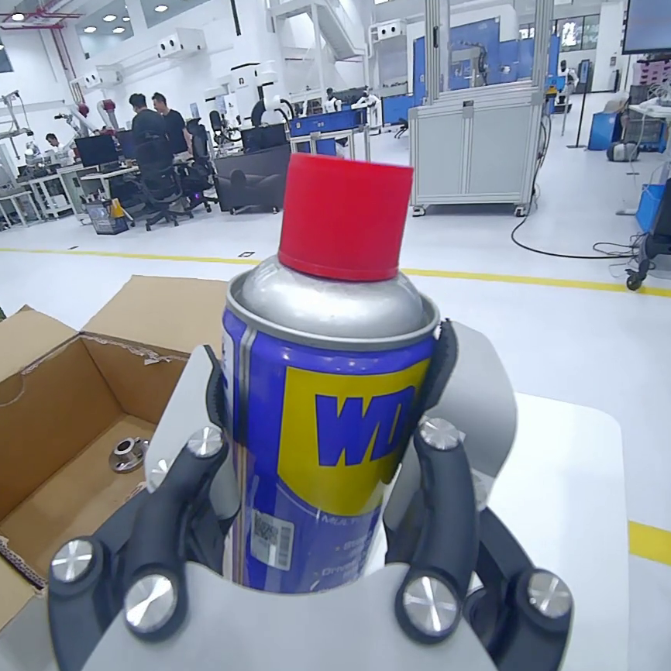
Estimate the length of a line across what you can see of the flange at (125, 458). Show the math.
Actual size ≈ 4.8 cm
Endpoints: (120, 472), (133, 438)
Size in pixels = √((133 - 120)² + (472 - 438)²) = 36 px
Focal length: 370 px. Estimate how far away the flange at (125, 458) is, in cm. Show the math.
Distance = focal length × actual size / size in pixels = 370 × 4.8 / 36 = 49.3 cm
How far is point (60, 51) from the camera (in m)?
5.953
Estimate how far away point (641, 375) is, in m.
1.291
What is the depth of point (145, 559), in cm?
6.3
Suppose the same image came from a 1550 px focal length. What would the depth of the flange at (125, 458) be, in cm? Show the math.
Distance = focal length × actual size / size in pixels = 1550 × 4.8 / 36 = 206.7 cm
